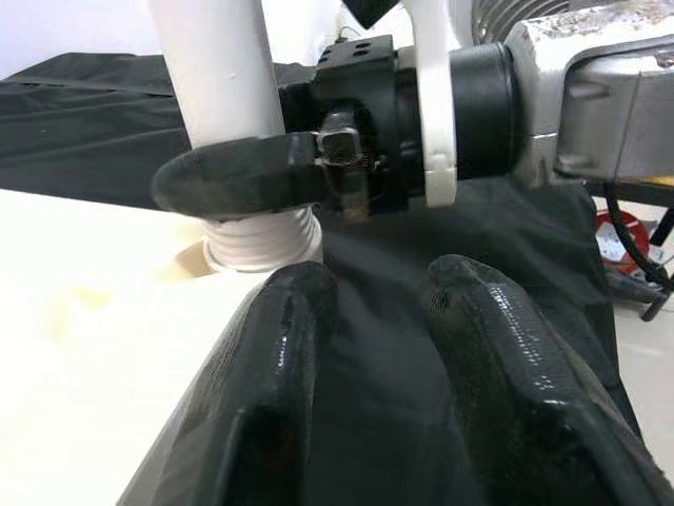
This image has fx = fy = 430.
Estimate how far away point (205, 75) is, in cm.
12.8
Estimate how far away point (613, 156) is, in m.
0.12
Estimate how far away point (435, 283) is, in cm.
9.1
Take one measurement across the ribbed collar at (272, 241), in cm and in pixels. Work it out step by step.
Real size ≈ 5.2 cm
Endpoints: (203, 251), (322, 234)
Size in the image = √((322 - 203)² + (251 - 234)²) = 120 px
